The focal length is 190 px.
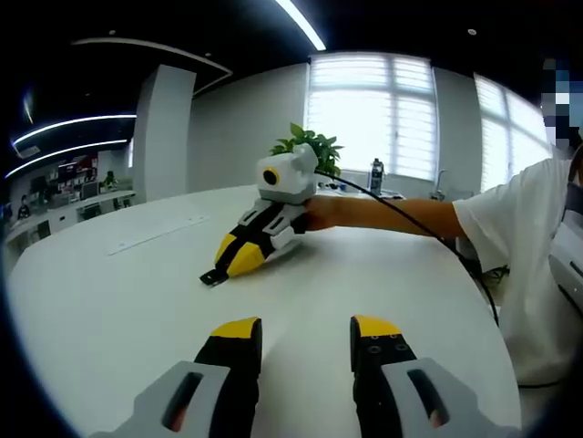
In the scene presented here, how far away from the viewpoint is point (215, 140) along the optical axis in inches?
111.57

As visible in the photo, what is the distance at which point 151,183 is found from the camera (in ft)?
6.352

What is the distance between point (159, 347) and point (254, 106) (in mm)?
3091

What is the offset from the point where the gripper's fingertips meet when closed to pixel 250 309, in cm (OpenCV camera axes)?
(-4.4, 2.5, 4.5)

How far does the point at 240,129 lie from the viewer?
2608 millimetres

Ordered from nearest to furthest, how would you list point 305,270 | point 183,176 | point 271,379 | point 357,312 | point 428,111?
point 271,379 < point 357,312 < point 305,270 < point 428,111 < point 183,176

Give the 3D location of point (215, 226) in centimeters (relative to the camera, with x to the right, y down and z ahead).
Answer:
(-18.4, -0.8, 39.4)

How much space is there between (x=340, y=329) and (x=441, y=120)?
2.584 m

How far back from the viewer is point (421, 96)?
1.610 metres

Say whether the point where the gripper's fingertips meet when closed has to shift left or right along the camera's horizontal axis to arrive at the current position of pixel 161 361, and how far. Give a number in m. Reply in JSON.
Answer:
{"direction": "left", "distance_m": 0.102}

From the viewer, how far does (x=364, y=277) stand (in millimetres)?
233

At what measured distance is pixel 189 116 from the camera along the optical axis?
7.063ft

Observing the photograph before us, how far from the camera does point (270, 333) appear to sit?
5.64 inches

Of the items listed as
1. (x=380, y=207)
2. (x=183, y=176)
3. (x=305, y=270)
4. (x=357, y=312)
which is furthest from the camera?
(x=183, y=176)

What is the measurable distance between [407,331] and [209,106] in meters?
3.906

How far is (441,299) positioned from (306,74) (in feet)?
9.516

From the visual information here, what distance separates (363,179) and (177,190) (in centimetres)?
253.8

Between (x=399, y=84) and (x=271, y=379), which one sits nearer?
(x=271, y=379)

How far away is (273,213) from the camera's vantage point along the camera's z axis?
28.1cm

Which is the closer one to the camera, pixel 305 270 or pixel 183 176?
pixel 305 270

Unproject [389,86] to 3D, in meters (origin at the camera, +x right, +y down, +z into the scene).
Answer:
(1.122, -1.810, 1.737)

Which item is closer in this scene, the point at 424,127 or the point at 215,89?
the point at 424,127

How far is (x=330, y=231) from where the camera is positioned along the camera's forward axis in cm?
40.0

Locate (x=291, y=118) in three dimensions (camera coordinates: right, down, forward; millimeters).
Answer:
(-110, -1504, 2290)

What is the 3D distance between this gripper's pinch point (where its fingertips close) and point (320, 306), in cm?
6.6

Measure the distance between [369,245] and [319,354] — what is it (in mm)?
247

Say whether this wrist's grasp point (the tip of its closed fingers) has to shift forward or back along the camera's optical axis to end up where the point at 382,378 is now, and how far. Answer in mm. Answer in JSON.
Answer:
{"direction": "back", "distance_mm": 74}
